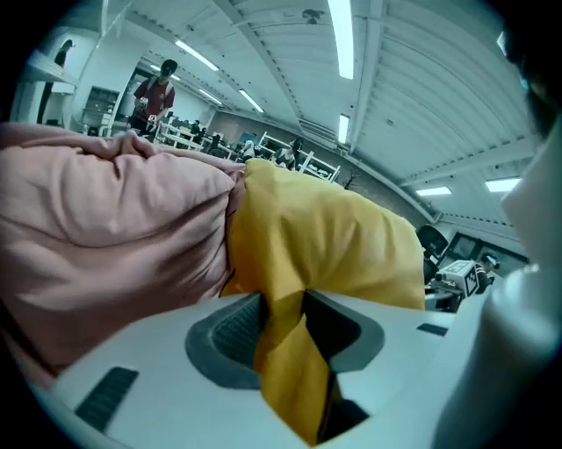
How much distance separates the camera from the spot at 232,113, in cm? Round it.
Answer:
442
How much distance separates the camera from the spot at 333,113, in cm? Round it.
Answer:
253
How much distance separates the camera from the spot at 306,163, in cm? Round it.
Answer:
398
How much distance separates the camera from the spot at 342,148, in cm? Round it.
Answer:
368
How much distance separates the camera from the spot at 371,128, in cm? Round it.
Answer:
221
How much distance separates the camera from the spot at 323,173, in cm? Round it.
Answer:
395
